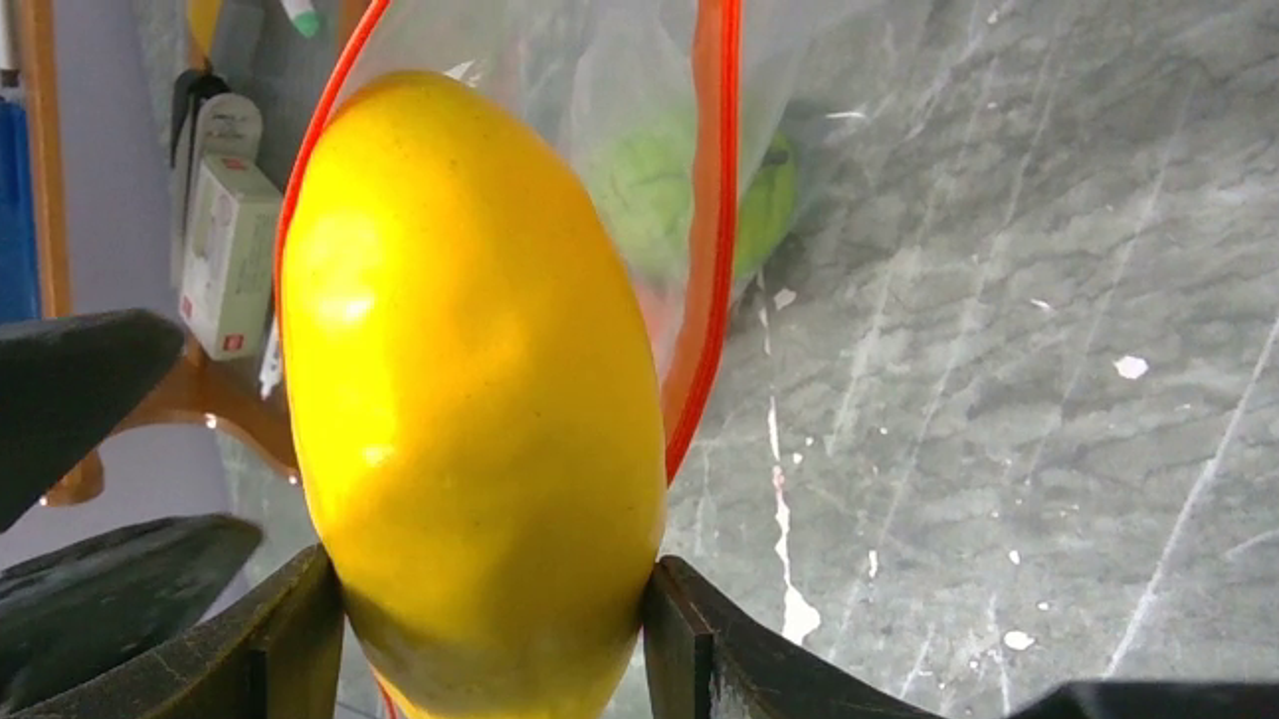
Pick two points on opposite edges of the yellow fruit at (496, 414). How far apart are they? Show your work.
Real span ~ 4.7 cm
Endpoints: (298, 448), (655, 388)
Span in the image = sqrt((655 - 298)**2 + (448 - 388)**2) = 362 px
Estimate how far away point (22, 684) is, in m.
0.137
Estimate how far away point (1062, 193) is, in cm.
24.8
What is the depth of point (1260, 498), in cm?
23.0
